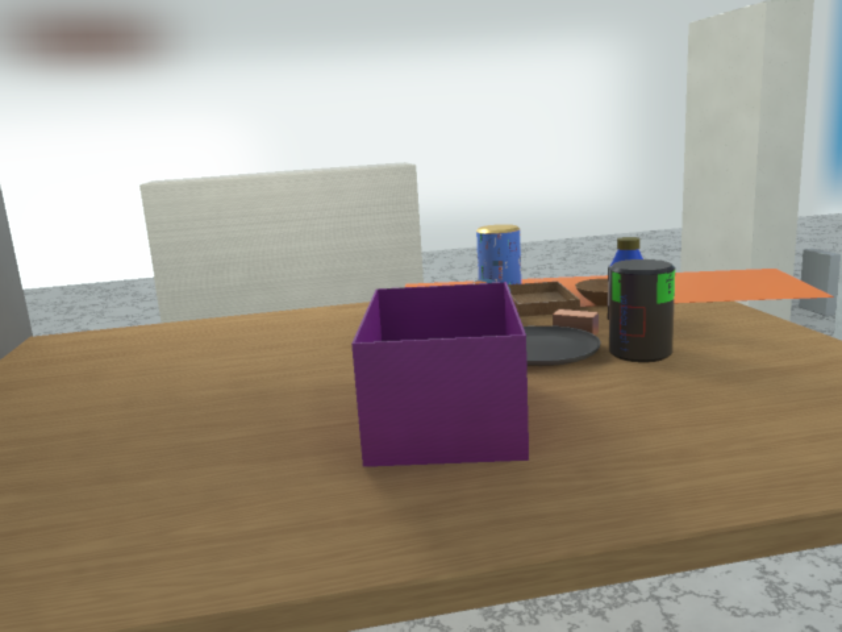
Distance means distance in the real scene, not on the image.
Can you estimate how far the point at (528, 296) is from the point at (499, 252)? 8.9 cm
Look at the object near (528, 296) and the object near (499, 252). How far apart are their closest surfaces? 1.0 cm
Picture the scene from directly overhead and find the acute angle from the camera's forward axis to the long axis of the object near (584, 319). 58°
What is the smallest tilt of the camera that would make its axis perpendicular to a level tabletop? 75°
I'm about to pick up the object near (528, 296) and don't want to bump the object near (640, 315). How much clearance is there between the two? 16.9 cm
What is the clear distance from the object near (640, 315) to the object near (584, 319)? 4.9 cm
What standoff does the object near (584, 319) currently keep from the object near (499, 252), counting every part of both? 22.3 cm
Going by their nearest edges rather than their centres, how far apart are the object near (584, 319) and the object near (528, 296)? 7.6 cm
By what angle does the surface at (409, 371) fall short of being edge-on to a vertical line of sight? 0°
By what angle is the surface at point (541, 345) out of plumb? 90°
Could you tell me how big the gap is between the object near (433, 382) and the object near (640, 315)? 13.9 cm
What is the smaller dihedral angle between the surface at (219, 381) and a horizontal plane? 0°
